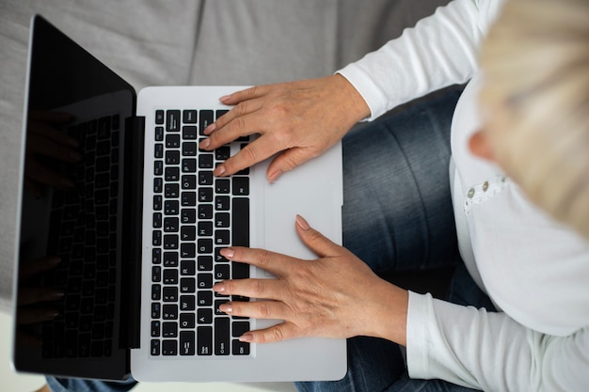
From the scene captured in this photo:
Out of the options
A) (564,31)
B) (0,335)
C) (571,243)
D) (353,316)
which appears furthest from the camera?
(0,335)

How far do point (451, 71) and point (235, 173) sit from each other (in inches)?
16.2

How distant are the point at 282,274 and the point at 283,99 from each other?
0.29m

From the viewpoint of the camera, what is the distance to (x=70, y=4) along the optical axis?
1218mm

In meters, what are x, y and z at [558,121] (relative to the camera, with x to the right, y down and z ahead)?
(0.20, -0.06, 0.42)

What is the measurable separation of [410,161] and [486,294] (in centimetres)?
28

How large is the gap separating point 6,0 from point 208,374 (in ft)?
3.03

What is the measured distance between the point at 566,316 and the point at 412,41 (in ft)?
1.65

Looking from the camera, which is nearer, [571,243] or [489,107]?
[489,107]

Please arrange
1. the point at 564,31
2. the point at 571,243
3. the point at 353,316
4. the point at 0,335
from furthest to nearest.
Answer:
the point at 0,335
the point at 353,316
the point at 571,243
the point at 564,31

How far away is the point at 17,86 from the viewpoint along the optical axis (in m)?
1.17

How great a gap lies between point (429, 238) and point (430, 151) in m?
0.17

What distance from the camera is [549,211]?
18.2 inches

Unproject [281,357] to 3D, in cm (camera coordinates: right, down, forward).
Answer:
(-2, 25, 86)

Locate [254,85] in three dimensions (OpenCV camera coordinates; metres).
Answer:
(-0.09, -0.24, 1.22)

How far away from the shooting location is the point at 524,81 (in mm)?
437

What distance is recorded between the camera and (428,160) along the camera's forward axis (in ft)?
3.43

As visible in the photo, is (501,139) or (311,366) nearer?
(501,139)

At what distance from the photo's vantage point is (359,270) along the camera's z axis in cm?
88

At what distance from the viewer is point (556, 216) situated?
18.2 inches

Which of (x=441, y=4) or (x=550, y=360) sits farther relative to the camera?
(x=441, y=4)

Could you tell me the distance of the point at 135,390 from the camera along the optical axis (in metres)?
1.22

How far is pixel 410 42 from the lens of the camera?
0.95 m
